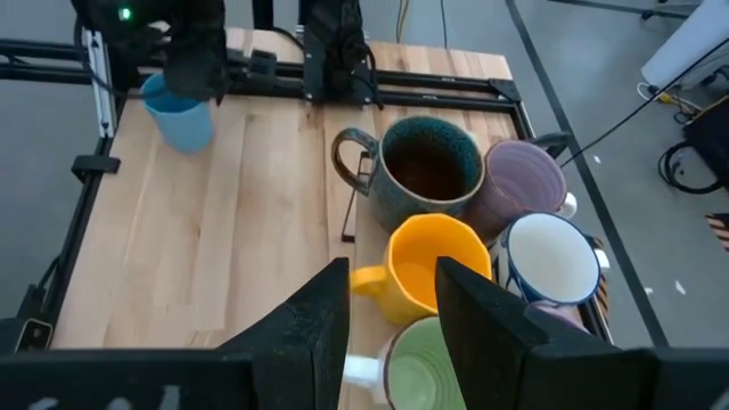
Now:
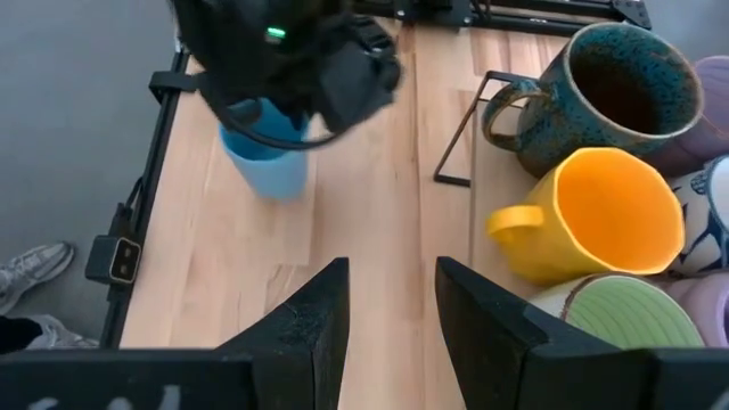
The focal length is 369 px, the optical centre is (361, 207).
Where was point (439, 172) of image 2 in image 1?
[344, 233]
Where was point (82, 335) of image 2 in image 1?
out of view
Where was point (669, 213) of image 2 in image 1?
[482, 260]
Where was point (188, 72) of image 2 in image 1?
[112, 154]
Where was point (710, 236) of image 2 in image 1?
[512, 279]
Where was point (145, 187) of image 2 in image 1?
[61, 267]
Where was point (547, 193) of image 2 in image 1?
[386, 254]
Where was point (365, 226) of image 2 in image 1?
[277, 286]
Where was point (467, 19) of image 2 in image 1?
[367, 99]
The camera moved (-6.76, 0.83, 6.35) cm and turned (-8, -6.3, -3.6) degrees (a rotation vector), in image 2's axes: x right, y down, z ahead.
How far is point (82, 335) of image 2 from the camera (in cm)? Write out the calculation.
In image 1: out of view, so can't triangulate
Depth by eye ~ 111.0 cm
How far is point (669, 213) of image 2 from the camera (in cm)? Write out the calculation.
In image 1: (482, 260)
Lens distortion: small
Corrected for the turn = (482, 260) rotated by (8, 6.3, 3.6) degrees = (525, 218)
Parallax in x = 525 - 669 = -144 px
Pixels from centre = 525 - 361 = 164 px
Depth = (focal length * move right - pixels from centre * move ahead) / parallax = (369 * (-6.76) - 164 * 6.35) / (-144) = (-2494.44 - 1041.4) / (-144) = -3535.84 / (-144) = 24.6 cm
